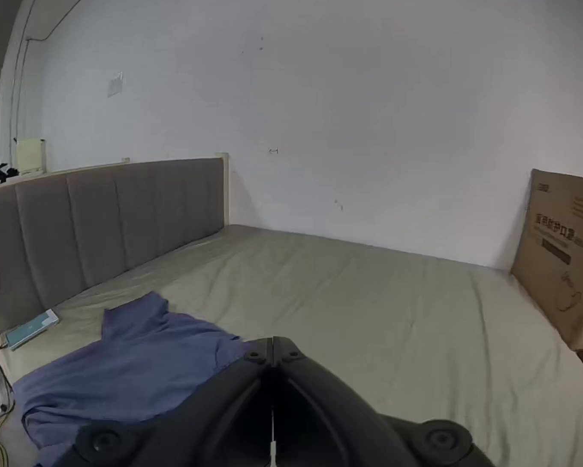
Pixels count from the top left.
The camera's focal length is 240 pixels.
Operator: Tell me how far it is between the surface at (440, 280) and the surface at (179, 170). Roughly is fine. Say it as you would aloud.
Robot: one hundred six centimetres
Operator: distance the surface at (255, 192) and the surface at (364, 166)
Roughly is fine. Say it as you would aloud.
Robot: fifty-four centimetres
Operator: Give me the direct distance from the surface at (219, 273) to the surface at (113, 136). Roughly is fine. Say it as you would aloud.
Robot: one hundred sixty-two centimetres
Operator: 200 centimetres — is the surface at (219, 273) closer than that to the camera? Yes or no?
Robot: yes
